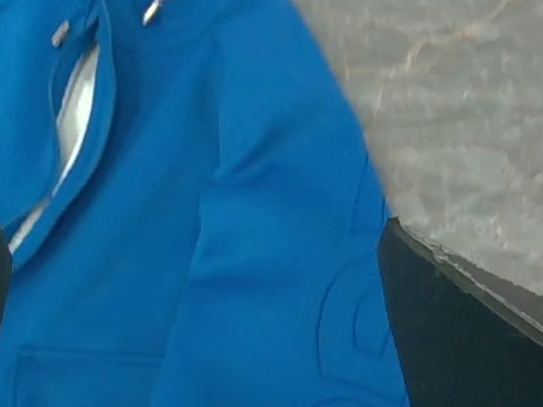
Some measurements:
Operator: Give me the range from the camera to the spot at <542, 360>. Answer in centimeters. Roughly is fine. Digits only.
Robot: 9
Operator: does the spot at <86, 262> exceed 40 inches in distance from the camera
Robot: Nope
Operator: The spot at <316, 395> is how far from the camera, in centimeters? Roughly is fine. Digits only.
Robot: 38
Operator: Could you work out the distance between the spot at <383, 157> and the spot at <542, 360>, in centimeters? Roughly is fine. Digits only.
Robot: 42
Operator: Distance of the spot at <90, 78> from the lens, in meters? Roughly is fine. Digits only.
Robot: 0.51
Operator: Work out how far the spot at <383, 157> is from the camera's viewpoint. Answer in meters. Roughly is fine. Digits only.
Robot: 0.50
